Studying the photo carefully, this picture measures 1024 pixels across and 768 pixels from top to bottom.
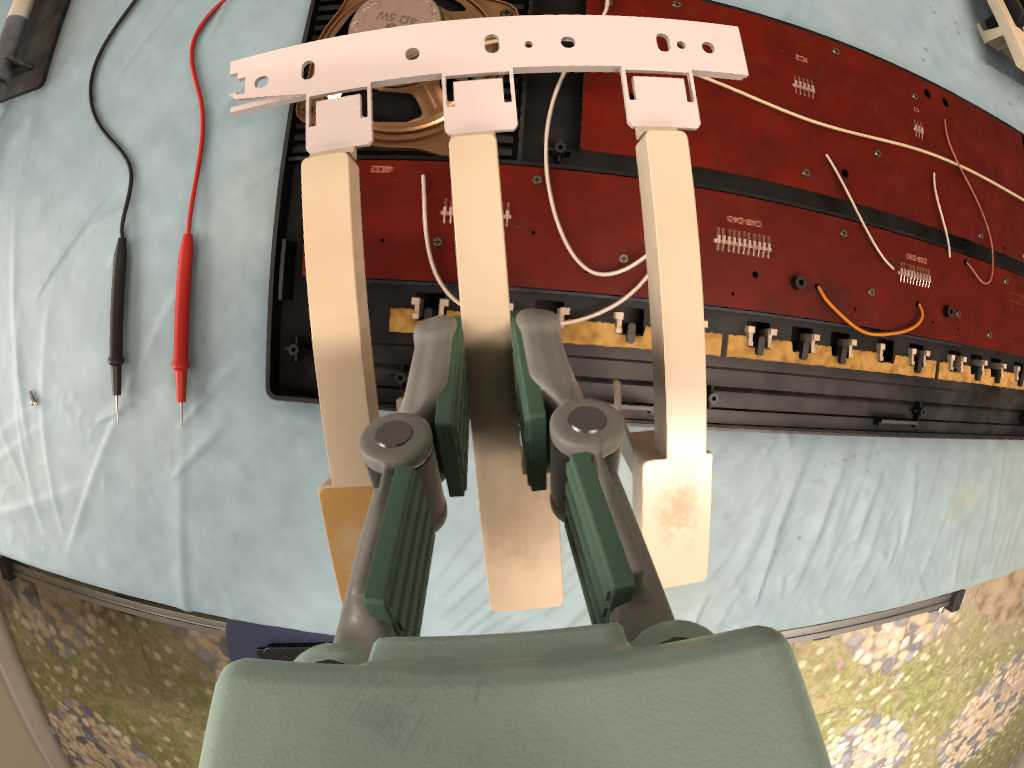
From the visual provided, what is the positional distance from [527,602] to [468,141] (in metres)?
0.13

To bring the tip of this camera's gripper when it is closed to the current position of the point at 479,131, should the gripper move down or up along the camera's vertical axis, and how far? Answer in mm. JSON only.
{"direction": "up", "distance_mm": 71}

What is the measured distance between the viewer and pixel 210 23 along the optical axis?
0.807 ft

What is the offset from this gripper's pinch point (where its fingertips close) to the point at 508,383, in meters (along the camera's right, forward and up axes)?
(0.005, 0.003, -0.001)

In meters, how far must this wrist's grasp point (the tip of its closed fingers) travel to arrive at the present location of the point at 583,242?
0.14

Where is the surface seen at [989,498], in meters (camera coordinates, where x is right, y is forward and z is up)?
(0.405, 0.306, -0.097)

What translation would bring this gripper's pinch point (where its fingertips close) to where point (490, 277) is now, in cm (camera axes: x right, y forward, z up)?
(0.0, 0.0, 2.7)

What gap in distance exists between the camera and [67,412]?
277 millimetres

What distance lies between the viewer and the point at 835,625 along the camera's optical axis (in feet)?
3.38

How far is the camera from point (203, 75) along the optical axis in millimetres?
252

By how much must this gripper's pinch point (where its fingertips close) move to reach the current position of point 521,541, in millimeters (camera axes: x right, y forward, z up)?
(8, 9, -46)

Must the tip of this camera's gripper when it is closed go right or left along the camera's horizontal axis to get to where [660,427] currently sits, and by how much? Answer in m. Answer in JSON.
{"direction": "right", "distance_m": 0.049}

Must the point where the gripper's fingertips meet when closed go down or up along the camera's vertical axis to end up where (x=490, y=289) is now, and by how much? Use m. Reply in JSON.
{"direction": "up", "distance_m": 0.024}

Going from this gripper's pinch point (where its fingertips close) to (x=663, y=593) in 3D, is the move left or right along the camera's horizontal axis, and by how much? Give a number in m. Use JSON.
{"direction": "right", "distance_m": 0.031}

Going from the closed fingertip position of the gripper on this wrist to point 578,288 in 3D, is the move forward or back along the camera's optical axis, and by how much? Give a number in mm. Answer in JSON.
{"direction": "forward", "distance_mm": 119}

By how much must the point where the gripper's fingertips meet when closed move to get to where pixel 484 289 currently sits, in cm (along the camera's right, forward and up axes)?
(-0.2, 0.0, 2.4)

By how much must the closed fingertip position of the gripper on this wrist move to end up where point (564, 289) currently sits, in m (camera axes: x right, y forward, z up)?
(0.031, 0.119, 0.046)

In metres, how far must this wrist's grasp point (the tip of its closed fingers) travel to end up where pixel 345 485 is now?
0.05
